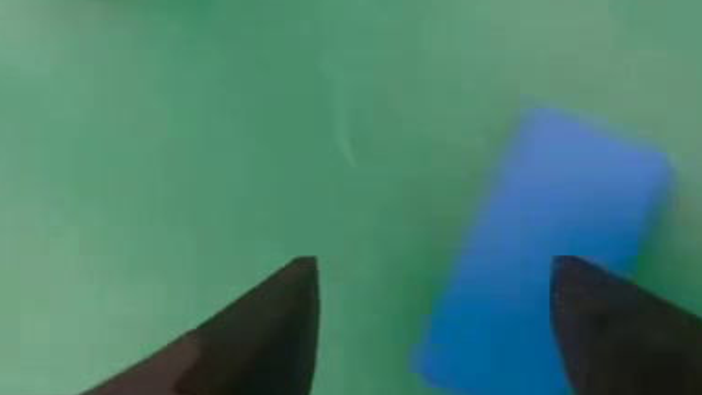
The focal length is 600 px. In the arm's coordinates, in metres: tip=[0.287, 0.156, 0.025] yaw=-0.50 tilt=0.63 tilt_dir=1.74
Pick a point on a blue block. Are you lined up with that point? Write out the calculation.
Blue block: pixel (539, 276)
Where the gripper would land if it went straight down: (454, 273)
Offset right in the picture ≈ 0.016 m
Offset up in the picture ≈ 0.000 m
Picture right, in the arm's axes = (cos(yaw), sin(yaw)) = (cos(-0.50), sin(-0.50)) = (0.878, -0.479)
Picture up, in the arm's axes = (-sin(yaw), cos(yaw)) = (0.479, 0.878)
Move = offset right × picture right + offset up × picture up = 0.016 × (0.878, -0.479) + 0.000 × (0.479, 0.878) = (0.014, -0.008) m
New position = tip + move = (0.287, 0.156) + (0.014, -0.008) = (0.301, 0.148) m
Length of the move = √(0.014² + (-0.008)²) = 0.016 m
Lined up (within 0.02 m)? 0.016 < 0.02, so yes
